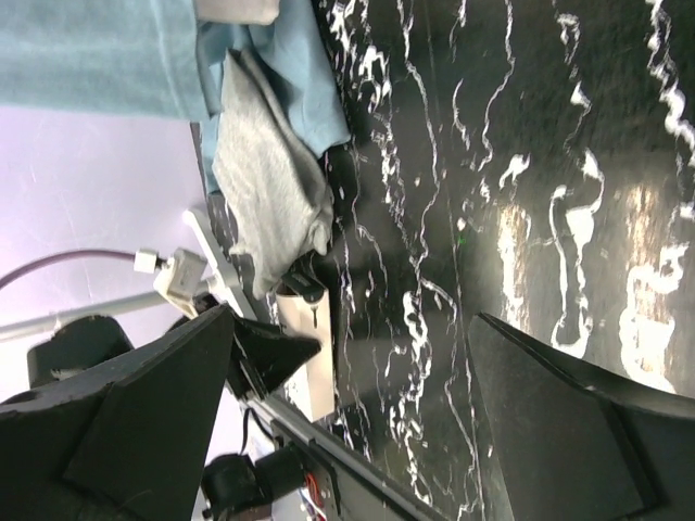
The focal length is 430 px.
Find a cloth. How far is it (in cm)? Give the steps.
Pixel: (272, 179)
Edges: (244, 50), (290, 264)
Size in the image = √((290 - 244)² + (264 - 50)²) = 219 px
Physical size ≈ 22.0 cm
Depth = focal length · physical size / size in the image = 430 · 22.0 / 219 = 43.2 cm
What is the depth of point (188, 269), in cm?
37.9
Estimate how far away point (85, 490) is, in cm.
6.9
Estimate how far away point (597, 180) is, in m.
0.203
